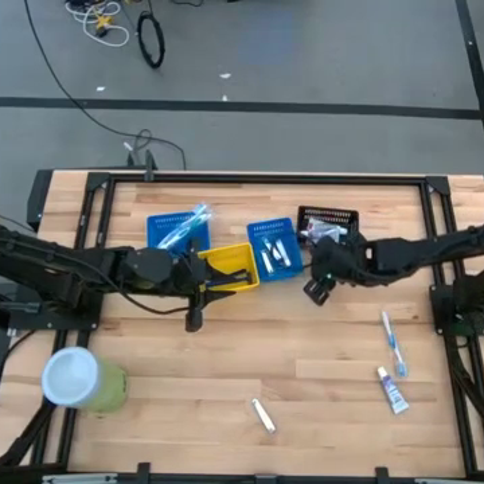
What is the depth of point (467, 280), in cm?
90.4
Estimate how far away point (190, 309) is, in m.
0.79
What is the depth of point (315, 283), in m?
0.91
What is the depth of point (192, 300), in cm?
81.5
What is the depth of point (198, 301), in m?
0.80
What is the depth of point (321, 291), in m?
0.92
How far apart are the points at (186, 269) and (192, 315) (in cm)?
8.6
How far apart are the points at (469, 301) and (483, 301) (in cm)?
2.6
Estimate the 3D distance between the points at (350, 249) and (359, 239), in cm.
2.9
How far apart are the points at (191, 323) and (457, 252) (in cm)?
47.3
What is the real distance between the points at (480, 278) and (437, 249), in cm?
20.6
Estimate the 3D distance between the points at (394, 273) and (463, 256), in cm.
11.7
